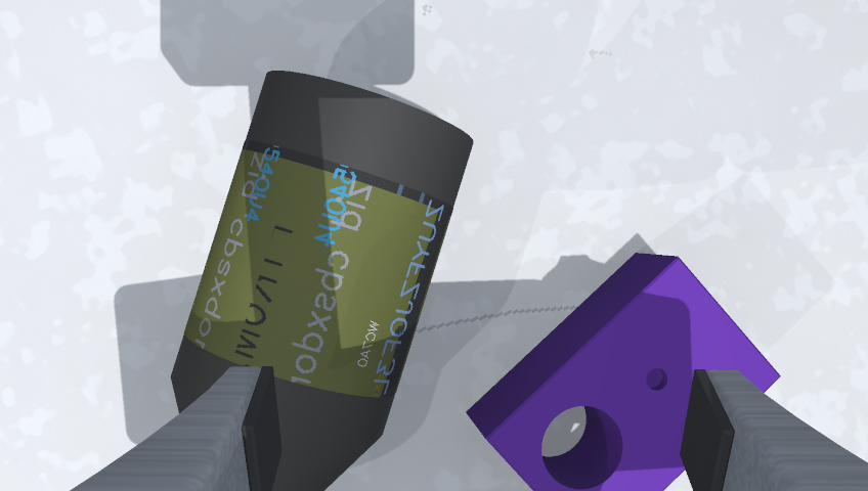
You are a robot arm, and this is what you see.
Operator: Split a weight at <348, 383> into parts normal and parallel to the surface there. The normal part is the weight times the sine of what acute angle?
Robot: roughly 62 deg
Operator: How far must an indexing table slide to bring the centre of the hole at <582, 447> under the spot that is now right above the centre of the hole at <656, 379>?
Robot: roughly 2.3 centimetres
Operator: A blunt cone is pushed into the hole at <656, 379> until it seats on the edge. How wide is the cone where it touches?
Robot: roughly 0.5 centimetres
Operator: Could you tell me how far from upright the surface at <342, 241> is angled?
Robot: roughly 83 deg
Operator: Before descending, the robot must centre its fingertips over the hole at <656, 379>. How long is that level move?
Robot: roughly 4.9 centimetres
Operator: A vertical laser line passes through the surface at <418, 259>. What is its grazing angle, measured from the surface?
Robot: roughly 41 deg
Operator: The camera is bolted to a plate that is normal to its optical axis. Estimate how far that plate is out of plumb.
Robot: roughly 82 deg
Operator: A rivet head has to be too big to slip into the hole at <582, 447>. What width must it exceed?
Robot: roughly 1.9 centimetres
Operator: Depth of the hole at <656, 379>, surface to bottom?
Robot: roughly 0.3 centimetres
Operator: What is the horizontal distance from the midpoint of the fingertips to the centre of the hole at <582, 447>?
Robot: roughly 3.7 centimetres
